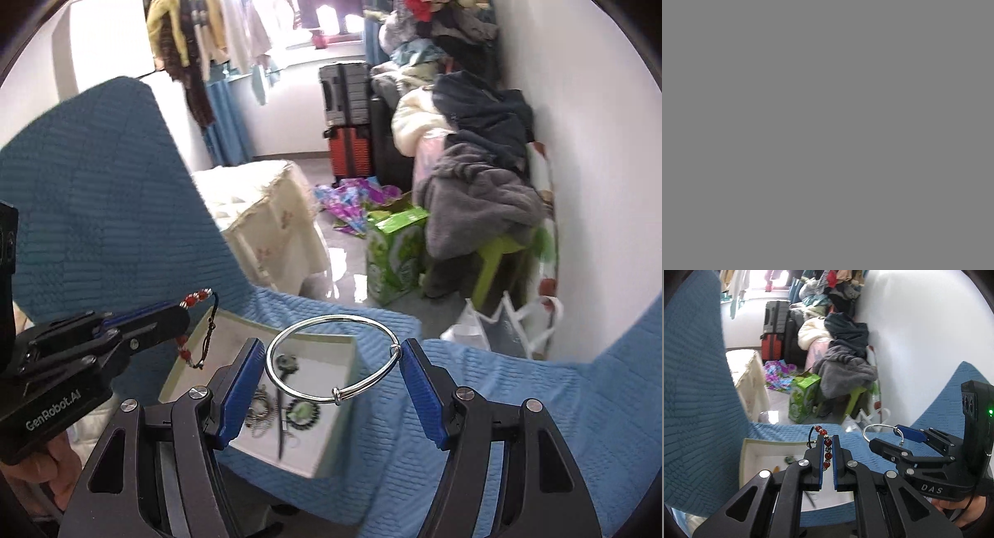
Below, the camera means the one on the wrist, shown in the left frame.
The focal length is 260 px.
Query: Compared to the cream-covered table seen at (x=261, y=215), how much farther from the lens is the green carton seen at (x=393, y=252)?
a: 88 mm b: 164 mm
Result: b
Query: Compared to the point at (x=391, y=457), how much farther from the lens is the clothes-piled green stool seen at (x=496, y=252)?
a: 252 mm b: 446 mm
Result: a
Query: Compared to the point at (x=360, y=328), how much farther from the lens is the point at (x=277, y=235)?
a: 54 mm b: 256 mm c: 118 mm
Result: b
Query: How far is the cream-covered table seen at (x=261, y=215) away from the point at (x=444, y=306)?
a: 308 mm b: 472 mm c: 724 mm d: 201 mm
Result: c
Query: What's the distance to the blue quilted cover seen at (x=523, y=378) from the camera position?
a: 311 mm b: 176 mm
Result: a
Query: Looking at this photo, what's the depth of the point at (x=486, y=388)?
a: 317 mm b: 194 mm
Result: a
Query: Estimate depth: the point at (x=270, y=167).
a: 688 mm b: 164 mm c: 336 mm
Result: a
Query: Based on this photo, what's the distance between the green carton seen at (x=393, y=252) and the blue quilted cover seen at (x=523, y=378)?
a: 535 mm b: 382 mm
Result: a
